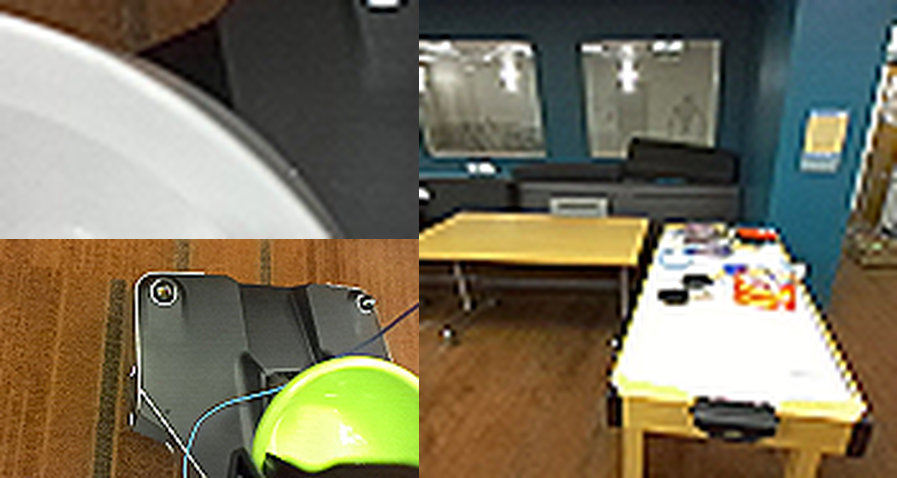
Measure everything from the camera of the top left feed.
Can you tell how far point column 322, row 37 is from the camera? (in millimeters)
474

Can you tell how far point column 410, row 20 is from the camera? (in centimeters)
43.3

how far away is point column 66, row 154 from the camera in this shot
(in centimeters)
14.8

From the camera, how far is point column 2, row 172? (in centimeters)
15.7

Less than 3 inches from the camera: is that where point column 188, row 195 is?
No.

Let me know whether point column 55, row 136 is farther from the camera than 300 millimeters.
No.

